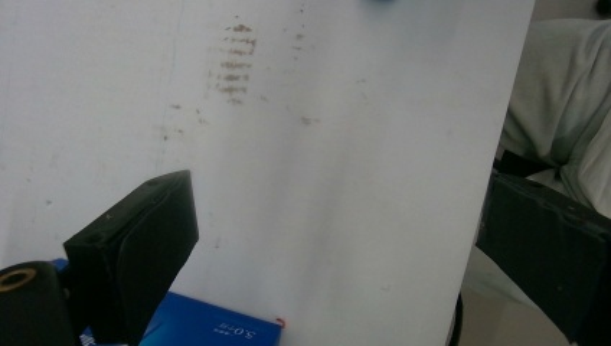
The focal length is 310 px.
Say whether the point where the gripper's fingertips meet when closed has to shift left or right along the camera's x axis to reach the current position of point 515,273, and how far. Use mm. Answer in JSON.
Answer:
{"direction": "right", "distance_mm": 45}

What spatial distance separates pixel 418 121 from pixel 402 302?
0.518 feet

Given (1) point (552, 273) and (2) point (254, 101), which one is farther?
(2) point (254, 101)

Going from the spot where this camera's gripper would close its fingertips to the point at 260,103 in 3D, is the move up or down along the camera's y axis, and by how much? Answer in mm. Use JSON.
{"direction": "up", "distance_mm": 71}

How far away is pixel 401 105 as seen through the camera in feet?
0.88

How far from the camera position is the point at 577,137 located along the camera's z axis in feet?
1.26

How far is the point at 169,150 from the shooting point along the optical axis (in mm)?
299

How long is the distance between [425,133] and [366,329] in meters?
0.18

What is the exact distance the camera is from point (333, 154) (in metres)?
0.28

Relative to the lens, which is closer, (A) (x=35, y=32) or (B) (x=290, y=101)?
(B) (x=290, y=101)

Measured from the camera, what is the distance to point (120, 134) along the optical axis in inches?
12.05

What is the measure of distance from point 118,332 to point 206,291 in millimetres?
259

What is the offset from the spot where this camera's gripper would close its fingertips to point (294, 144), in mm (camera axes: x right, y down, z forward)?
(-20, -33, 169)

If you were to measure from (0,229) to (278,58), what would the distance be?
34.5 centimetres

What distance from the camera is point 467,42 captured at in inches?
10.19

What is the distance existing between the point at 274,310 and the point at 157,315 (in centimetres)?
10.3

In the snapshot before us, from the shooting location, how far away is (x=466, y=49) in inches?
10.21

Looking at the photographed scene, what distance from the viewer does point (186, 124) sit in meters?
0.30

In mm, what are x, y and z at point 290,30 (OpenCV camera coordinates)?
(-14, -127, 278)

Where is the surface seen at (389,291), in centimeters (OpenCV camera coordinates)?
(7.4, 10.5, 27.6)

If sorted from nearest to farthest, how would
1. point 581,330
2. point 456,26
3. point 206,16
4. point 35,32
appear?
point 581,330, point 456,26, point 206,16, point 35,32

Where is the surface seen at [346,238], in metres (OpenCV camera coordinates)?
(0.036, 0.058, 0.279)

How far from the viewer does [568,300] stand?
6.6cm

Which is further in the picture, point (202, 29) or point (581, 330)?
point (202, 29)

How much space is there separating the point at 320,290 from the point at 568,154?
37.4 cm

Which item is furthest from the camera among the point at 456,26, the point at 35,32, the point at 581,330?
the point at 35,32

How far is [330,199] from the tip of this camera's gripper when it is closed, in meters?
0.17
